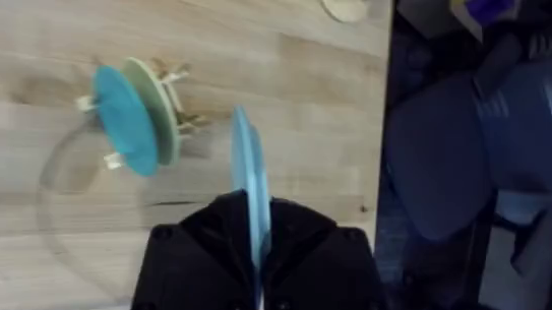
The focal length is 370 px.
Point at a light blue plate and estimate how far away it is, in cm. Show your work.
Pixel: (122, 112)
Edges: (102, 66), (150, 175)
Size in pixels = sqrt((150 - 102)^2 + (175 - 66)^2) = 119 px
True size ≈ 11.0 cm
Depth = focal length * true size / size in pixels = 370 * 11.0 / 119 = 34.2 cm
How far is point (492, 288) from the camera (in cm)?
210.7
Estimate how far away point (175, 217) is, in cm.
45.9
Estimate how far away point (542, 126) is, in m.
1.127
